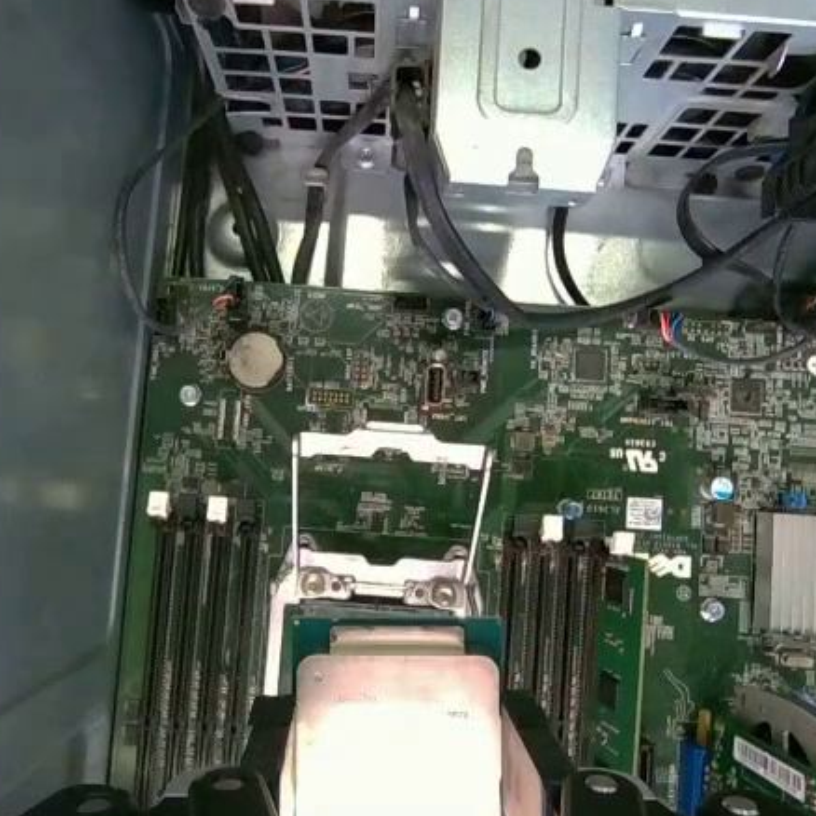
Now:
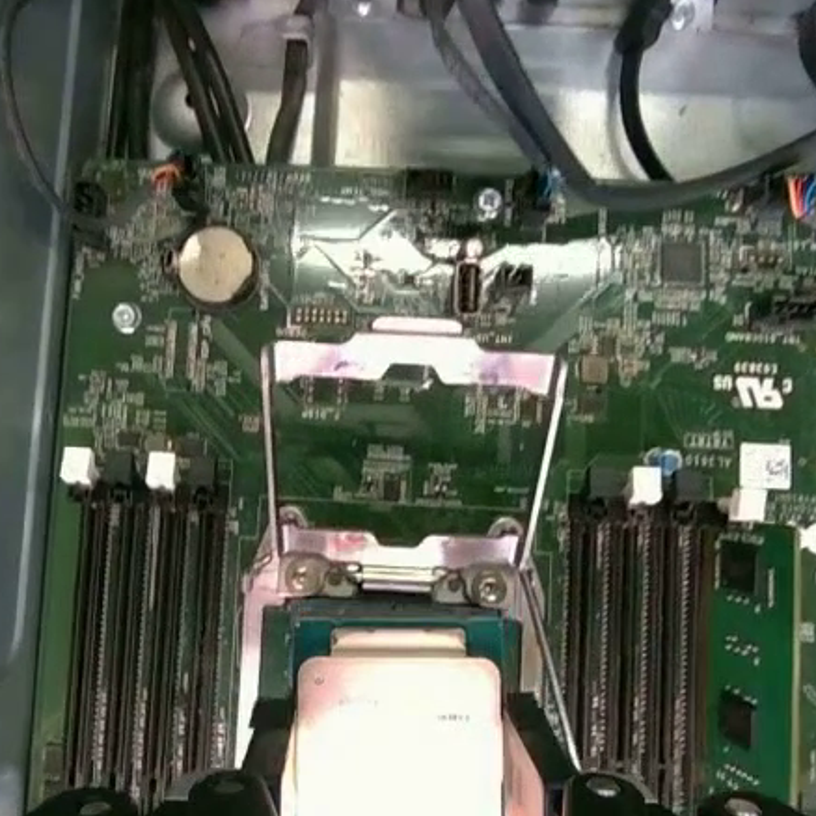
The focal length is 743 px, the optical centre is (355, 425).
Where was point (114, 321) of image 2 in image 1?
[181, 397]
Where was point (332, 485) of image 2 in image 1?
[335, 519]
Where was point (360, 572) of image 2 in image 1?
[353, 582]
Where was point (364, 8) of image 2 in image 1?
[367, 164]
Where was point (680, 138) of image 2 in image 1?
[597, 268]
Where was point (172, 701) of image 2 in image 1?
[218, 670]
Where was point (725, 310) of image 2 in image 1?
[620, 400]
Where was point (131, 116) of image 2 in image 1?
[191, 237]
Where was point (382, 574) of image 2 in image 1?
[369, 584]
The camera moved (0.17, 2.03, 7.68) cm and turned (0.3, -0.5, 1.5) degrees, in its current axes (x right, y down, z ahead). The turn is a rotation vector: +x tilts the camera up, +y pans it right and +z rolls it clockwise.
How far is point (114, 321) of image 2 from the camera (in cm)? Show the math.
In image 1: (181, 397)
Lens distortion: small
Without the rotation = (181, 397) rotated by (-0.3, 0.5, -1.5) degrees = (187, 405)
Shift in y = 405 - 321 = 84 px
Pixels from centre = 405 - 425 = -20 px
Depth = (focal length · move down - pixels from centre · move ahead) / shift = (743 · 2.03 - (-20) · 7.68) / 84 = (1508.29 - (-153.6)) / 84 = 1661.89 / 84 = 19.8 cm
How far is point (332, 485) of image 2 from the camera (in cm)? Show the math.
In image 1: (335, 519)
Lens distortion: small
Without the rotation = (335, 519) rotated by (-0.3, 0.5, -1.5) degrees = (344, 523)
Shift in y = 523 - 485 = 38 px
Pixels from centre = 523 - 425 = 98 px
Depth = (focal length · move down - pixels from centre · move ahead) / shift = (743 · 2.03 - 98 · 7.68) / 38 = (1508.29 - 752.64) / 38 = 755.65 / 38 = 19.9 cm
